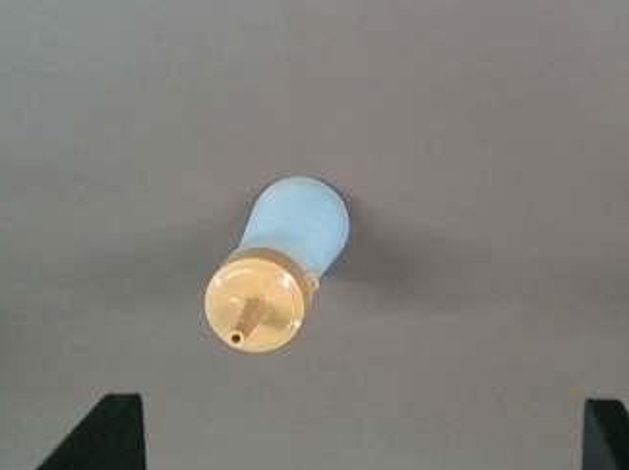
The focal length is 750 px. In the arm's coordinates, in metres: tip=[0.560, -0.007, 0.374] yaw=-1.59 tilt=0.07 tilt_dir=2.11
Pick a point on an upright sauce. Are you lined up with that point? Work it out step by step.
Upright sauce: at (275, 271)
Where the gripper would land: (428, 146)
Offset right in the image ≈ -0.074 m
Offset up in the image ≈ -0.041 m
Image right, in the arm's axes = (cos(yaw), sin(yaw)) = (cos(-1.59), sin(-1.59)) = (-0.019, -1.000)
Image up, in the arm's axes = (-sin(yaw), cos(yaw)) = (1.000, -0.019)
Move = offset right * image right + offset up * image up = -0.074 * (-0.019, -1.000) + (-0.041) * (1.000, -0.019) = (-0.040, 0.075) m
Target = tip + move = (0.560, -0.007) + (-0.040, 0.075) = (0.520, 0.068) m
Distance to move = sqrt((-0.040)^2 + 0.075^2) = 0.085 m
Lined up (within 0.02 m)? 0.085 >= 0.02, so no
